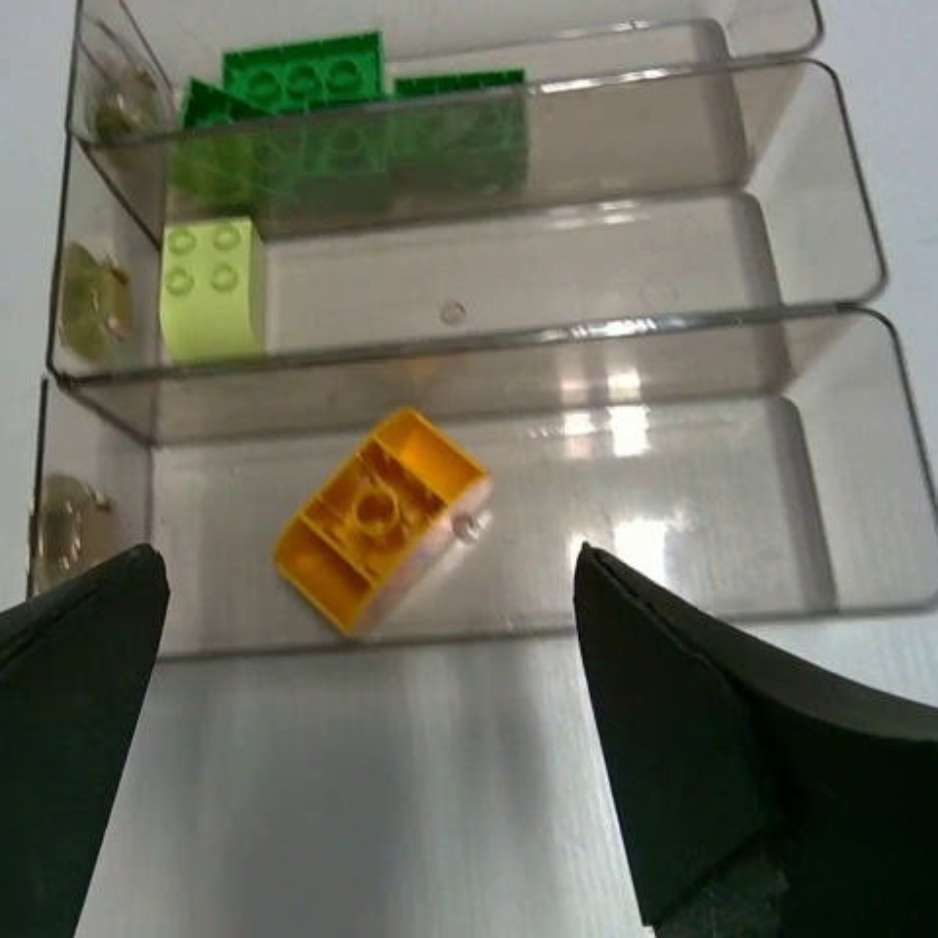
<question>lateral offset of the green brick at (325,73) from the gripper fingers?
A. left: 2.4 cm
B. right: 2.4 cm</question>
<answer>A</answer>
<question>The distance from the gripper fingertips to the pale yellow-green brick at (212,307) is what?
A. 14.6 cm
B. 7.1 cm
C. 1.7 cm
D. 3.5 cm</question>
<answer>A</answer>
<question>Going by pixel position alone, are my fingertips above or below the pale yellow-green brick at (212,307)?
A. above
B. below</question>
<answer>B</answer>
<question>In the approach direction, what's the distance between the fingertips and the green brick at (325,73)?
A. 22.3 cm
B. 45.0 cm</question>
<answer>A</answer>
